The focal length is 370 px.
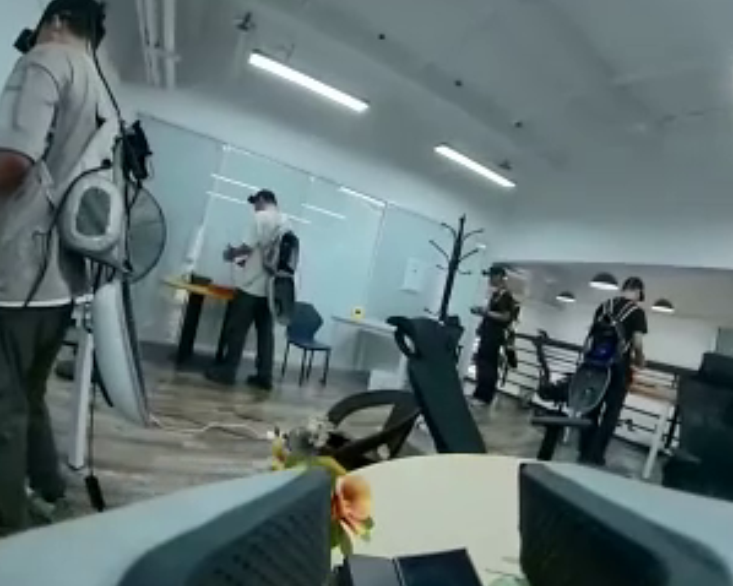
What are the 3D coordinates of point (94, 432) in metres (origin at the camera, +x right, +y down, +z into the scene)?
(-1.433, 0.712, 1.696)

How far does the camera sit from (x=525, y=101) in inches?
150.52

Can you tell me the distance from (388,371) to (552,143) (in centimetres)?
381.2

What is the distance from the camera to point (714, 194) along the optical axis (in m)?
2.997

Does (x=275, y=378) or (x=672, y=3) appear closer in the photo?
(x=672, y=3)

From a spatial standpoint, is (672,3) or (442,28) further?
(442,28)

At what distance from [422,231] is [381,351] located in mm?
1825

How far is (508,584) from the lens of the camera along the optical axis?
0.897 feet

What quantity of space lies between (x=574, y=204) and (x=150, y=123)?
213.13 inches

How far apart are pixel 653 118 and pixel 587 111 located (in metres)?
0.767

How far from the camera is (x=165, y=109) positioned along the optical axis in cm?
370.8

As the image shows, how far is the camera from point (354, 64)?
3.795 meters

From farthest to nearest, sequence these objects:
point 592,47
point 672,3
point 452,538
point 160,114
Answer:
point 160,114 → point 592,47 → point 672,3 → point 452,538

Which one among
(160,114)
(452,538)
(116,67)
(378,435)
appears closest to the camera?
(452,538)

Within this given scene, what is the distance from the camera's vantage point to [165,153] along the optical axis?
3.780 m

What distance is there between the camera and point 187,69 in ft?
12.210

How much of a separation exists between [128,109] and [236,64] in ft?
4.186

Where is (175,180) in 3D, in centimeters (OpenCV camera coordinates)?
(-211.7, -122.0, 385.8)

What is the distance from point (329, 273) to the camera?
4698 mm

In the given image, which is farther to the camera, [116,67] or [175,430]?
[116,67]

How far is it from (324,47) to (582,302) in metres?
5.123

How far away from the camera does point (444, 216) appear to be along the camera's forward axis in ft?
17.495

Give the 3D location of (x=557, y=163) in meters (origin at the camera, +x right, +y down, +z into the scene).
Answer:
(2.741, -1.927, 4.772)
